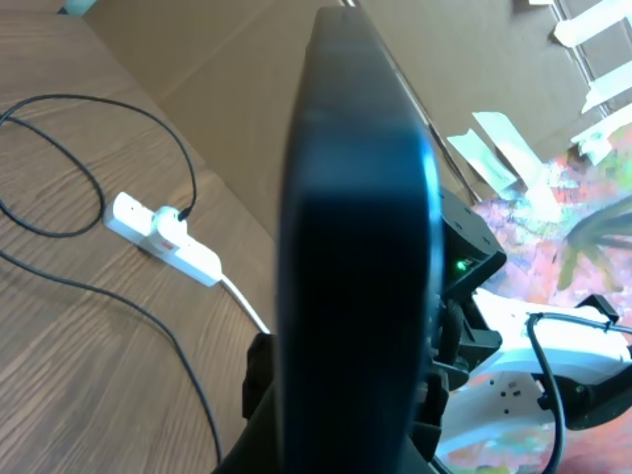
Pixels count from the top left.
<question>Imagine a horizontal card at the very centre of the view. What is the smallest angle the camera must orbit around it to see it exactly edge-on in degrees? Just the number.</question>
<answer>18</answer>
